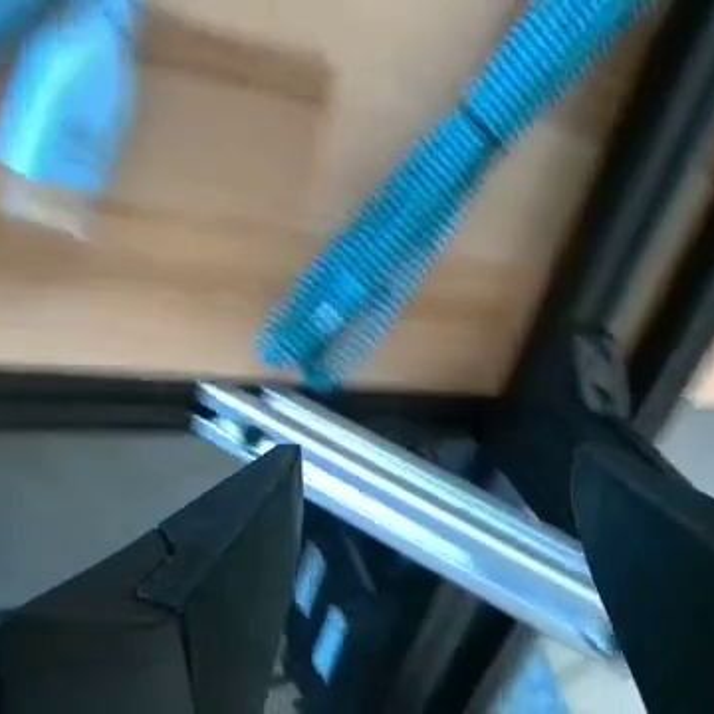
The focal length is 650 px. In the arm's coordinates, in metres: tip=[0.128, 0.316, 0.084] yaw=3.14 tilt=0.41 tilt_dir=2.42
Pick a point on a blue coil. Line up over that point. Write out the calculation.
Blue coil: pixel (324, 330)
Where the gripper would land: (309, 215)
Gap right in the picture ≈ 0.001 m
Gap up in the picture ≈ -0.037 m
Picture right, in the arm's axes = (cos(yaw), sin(yaw)) = (cos(3.14), sin(3.14)) = (-1.000, 0.002)
Picture up, in the arm's axes = (-sin(yaw), cos(yaw)) = (-0.002, -1.000)
Move = gap right · picture right + gap up · picture up = 0.001 · (-1.000, 0.002) + (-0.037) · (-0.002, -1.000) = (-0.001, 0.037) m
Goal = tip + move = (0.128, 0.316) + (-0.001, 0.037) = (0.127, 0.353) m
Length of the move = √((-0.001)² + 0.037²) = 0.037 m
Already lined up (within 0.02 m)? 0.037 ≥ 0.02, so no
